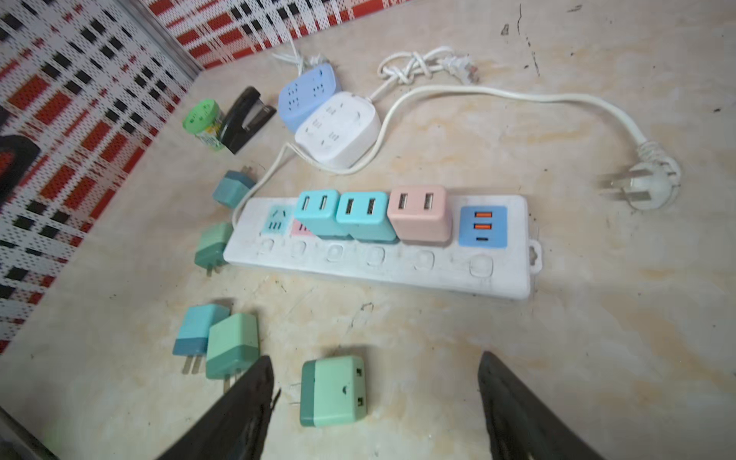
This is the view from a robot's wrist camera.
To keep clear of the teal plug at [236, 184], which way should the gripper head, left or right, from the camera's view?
right
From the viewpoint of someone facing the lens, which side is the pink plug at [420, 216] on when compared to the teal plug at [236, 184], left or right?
left
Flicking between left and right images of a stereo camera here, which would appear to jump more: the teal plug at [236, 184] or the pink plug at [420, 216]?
the pink plug
